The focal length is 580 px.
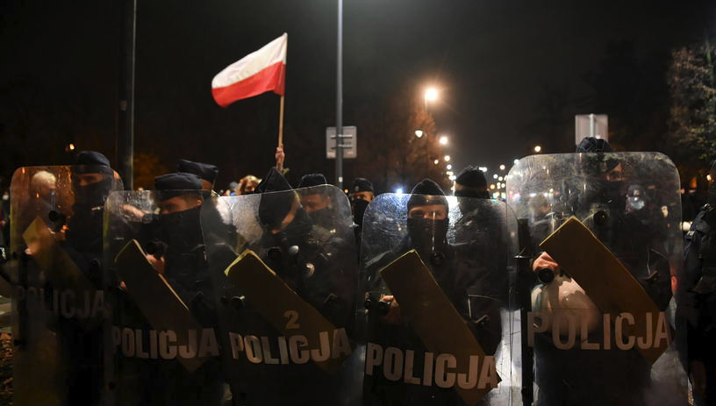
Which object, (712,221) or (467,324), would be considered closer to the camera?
(467,324)

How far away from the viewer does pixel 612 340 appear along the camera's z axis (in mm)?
2920

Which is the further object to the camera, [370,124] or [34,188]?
[370,124]

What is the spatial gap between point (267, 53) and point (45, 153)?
26.4 m

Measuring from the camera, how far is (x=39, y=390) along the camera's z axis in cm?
408

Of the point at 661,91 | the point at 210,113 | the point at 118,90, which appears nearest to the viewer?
the point at 118,90

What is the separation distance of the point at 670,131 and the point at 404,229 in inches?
1113

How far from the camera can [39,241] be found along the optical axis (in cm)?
405

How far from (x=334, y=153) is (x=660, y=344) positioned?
11265 millimetres

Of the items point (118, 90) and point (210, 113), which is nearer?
point (118, 90)

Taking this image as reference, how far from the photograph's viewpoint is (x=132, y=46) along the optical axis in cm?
647

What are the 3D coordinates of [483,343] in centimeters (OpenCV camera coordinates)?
(64, 72, 300)

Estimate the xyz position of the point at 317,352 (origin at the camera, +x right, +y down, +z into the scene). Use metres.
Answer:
(-0.23, 0.84, 3.30)

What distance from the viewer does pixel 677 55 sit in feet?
76.7

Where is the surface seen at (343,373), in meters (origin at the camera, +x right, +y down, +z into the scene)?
(-0.09, 1.01, 3.44)

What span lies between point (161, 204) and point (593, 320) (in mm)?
2575

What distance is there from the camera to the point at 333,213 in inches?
135

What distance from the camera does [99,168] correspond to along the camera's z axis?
408 cm

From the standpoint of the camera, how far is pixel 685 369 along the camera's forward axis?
3.03 meters

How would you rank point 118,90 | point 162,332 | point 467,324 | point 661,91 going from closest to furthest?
1. point 467,324
2. point 162,332
3. point 118,90
4. point 661,91

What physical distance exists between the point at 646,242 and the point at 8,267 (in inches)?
168

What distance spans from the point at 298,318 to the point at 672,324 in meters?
1.98

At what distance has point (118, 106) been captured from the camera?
6.38 m
